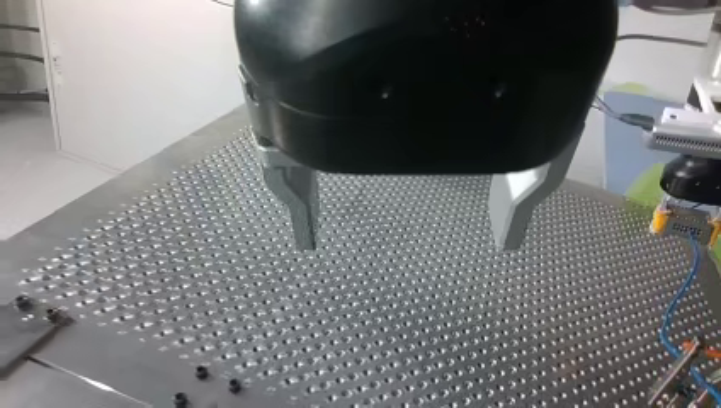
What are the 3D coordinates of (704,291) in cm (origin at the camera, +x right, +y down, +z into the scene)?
(46.2, 9.8, 70.7)

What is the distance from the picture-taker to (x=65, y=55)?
1771 millimetres

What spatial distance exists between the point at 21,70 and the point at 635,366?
2296 millimetres

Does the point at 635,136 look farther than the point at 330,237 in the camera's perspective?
Yes

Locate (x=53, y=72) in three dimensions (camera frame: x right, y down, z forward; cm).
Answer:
(-109.7, -51.9, 181.7)

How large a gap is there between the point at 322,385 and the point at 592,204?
0.619 metres

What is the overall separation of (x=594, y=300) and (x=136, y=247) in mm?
535

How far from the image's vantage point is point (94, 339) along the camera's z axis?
43.8 cm

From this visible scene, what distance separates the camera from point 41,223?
0.546 m

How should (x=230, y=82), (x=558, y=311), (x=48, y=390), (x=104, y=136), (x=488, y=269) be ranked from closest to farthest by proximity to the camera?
(x=48, y=390)
(x=558, y=311)
(x=488, y=269)
(x=230, y=82)
(x=104, y=136)

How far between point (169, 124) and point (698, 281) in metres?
1.618

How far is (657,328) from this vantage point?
24.14 inches

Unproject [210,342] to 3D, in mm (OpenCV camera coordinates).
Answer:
(-139, 109, 461)

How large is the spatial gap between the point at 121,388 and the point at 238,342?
101 mm

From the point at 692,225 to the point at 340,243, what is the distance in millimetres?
386

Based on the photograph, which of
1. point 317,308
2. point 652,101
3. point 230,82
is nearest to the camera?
point 317,308

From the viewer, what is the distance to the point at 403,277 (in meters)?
0.597

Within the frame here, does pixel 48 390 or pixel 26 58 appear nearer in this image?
pixel 48 390

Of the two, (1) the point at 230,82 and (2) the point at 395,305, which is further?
(1) the point at 230,82

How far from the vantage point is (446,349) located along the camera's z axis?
0.513m

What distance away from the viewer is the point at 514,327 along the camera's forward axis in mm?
562

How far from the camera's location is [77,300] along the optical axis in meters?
0.470

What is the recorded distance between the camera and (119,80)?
5.777 feet
